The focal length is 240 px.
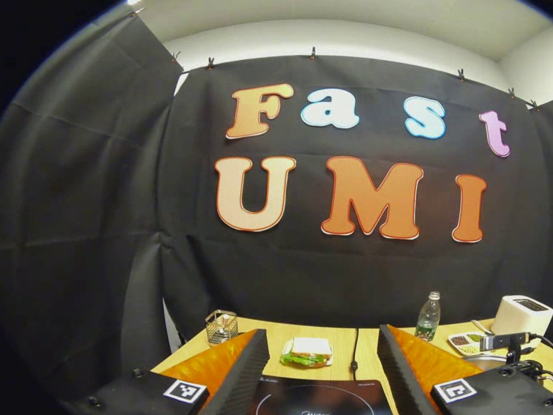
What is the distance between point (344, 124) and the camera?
0.86 meters

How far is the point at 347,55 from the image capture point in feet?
2.90

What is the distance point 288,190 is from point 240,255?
34.5 cm

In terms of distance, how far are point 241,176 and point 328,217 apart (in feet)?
1.28

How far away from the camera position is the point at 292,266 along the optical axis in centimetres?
85.7

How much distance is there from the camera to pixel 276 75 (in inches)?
37.20

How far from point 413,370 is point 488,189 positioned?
1.02 m

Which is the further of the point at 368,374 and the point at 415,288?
the point at 415,288

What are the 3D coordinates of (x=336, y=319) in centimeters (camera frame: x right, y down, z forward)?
(22.5, 50.2, 80.4)

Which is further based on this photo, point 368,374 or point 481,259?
point 481,259

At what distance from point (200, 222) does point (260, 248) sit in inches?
11.74

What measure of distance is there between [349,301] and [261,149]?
2.524ft

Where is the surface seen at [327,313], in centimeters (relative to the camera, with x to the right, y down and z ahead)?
(18.8, 47.3, 81.5)

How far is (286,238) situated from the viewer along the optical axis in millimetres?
871

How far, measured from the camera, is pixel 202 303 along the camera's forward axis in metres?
0.94

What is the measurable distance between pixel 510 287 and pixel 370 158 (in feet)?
3.15

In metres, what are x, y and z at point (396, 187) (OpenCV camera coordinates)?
(0.440, -0.095, 0.782)

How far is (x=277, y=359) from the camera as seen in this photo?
52.1cm

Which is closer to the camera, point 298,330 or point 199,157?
point 298,330

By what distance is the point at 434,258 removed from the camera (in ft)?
2.37

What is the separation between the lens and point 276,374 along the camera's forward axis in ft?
1.44
